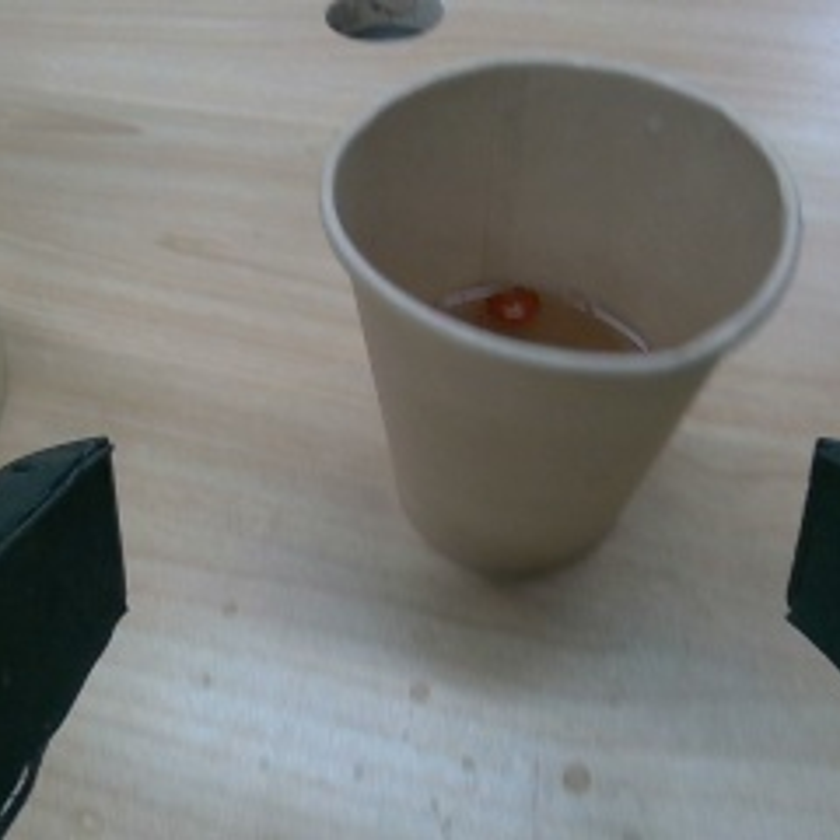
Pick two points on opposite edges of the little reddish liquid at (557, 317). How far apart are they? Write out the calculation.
Physical size ≈ 4.2 cm
Opposite edges: (451, 297), (639, 334)
Size in pixels = √((639 - 451)² + (334 - 297)²) = 192 px
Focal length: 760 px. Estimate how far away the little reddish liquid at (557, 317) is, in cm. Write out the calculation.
Depth = focal length · physical size / size in pixels = 760 · 4.2 / 192 = 16.6 cm
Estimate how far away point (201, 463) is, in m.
0.186
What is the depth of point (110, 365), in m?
0.206
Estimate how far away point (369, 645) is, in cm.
15.8
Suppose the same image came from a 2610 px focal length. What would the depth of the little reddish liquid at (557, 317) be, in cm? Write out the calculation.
Depth = focal length · physical size / size in pixels = 2610 · 4.2 / 192 = 57.1 cm
